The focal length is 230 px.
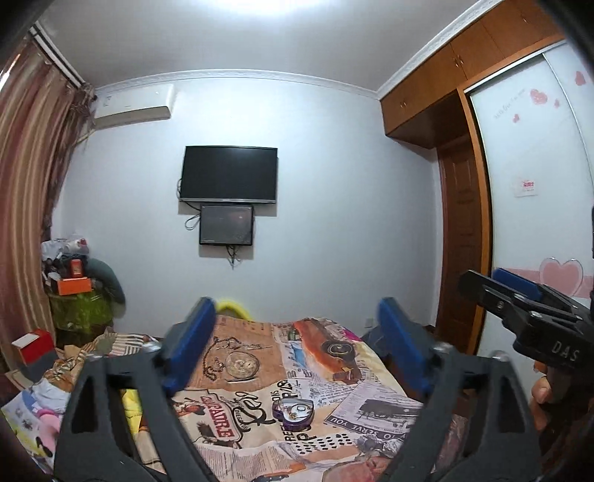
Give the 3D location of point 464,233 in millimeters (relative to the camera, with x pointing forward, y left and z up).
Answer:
(1705, -1552, 49)

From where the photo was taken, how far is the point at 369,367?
0.790 m

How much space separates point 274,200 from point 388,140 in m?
1.302

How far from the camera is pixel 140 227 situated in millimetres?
1467

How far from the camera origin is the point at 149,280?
1.477m

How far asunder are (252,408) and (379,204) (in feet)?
6.045

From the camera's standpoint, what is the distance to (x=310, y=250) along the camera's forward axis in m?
1.773

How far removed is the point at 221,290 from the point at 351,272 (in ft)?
3.445

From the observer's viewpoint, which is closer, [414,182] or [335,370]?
[335,370]

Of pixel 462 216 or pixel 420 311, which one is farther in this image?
pixel 420 311

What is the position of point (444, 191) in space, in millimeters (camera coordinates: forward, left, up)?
(1960, -1513, 489)

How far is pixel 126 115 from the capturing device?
1329mm

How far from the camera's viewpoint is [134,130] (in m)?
1.434

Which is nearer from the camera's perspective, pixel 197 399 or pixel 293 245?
pixel 197 399

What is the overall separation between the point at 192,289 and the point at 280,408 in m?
1.358

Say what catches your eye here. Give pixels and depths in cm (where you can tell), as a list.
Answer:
- red box (32,344)
- television (227,174): 156.1 cm
- printed bedspread (237,375): 67.9 cm
- striped curtain (29,177)
- orange box (74,286)
- purple heart-shaped jewelry box (293,410): 42.8 cm

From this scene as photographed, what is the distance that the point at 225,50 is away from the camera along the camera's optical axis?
130.5cm

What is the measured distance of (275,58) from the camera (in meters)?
1.479
